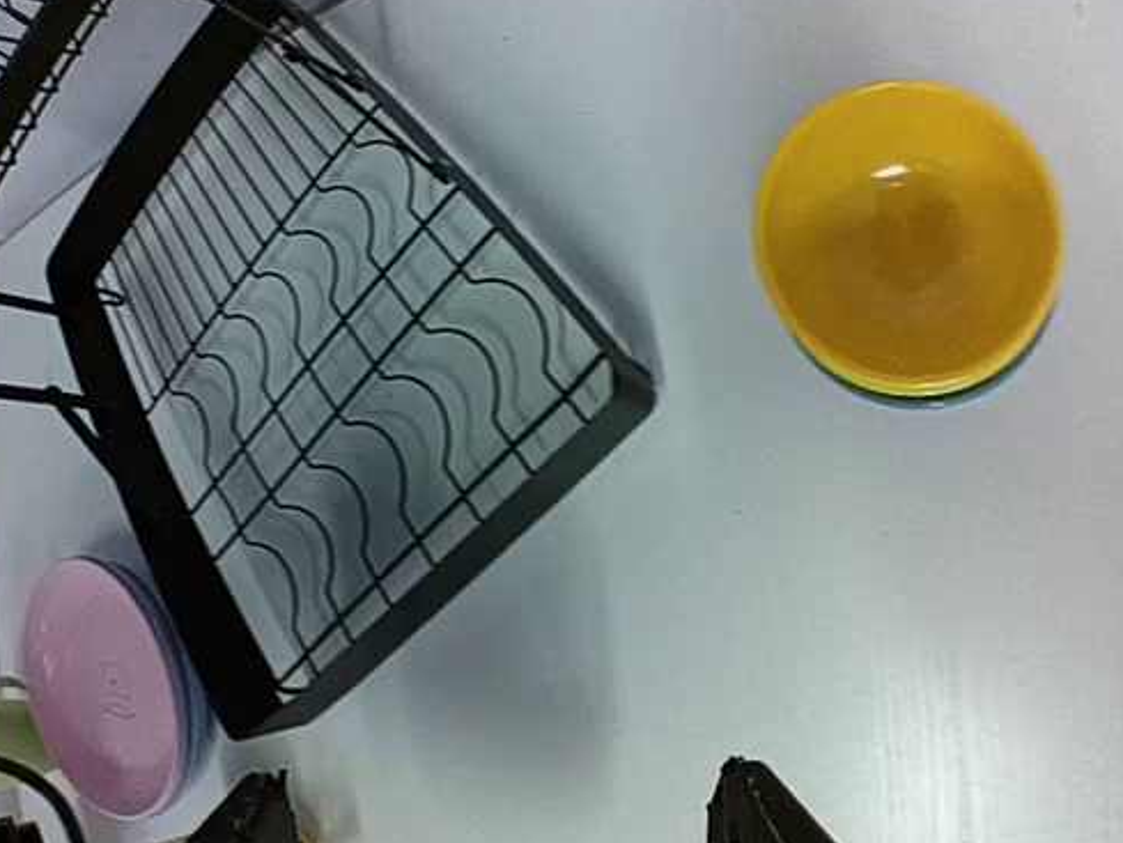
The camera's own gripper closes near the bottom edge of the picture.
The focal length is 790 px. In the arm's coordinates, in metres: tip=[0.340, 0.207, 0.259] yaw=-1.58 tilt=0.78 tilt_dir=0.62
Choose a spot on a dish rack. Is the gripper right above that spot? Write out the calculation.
Dish rack: at (345, 382)
Spot straight below the gripper: (807, 601)
Offset right in the image ≈ -0.242 m
Offset up in the image ≈ 0.119 m
Image right, in the arm's axes = (cos(yaw), sin(yaw)) = (cos(-1.58), sin(-1.58)) = (-0.009, -1.000)
Image up, in the arm's axes = (-sin(yaw), cos(yaw)) = (1.000, -0.009)
Move = offset right · image right + offset up · image up = -0.242 · (-0.009, -1.000) + 0.119 · (1.000, -0.009) = (0.121, 0.241) m
New position = tip + move = (0.340, 0.207) + (0.121, 0.241) = (0.461, 0.448) m
Distance to move = √(0.121² + 0.241²) = 0.270 m
Lined up (within 0.02 m)? 0.270 ≥ 0.02, so no
